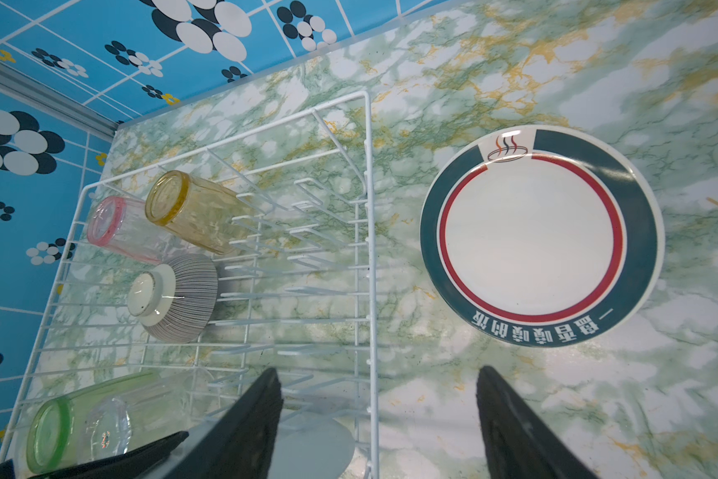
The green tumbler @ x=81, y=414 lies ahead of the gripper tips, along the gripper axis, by 0.11 m.
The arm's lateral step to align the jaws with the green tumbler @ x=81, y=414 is 0.30 m to the left.
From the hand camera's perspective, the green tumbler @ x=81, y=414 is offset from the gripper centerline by 0.21 m down.
